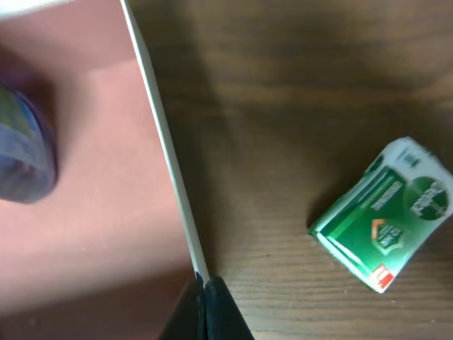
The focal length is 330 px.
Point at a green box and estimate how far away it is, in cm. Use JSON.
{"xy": [378, 224], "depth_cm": 20.3}
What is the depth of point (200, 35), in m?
0.253
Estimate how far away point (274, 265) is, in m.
0.231
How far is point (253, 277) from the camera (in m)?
0.230
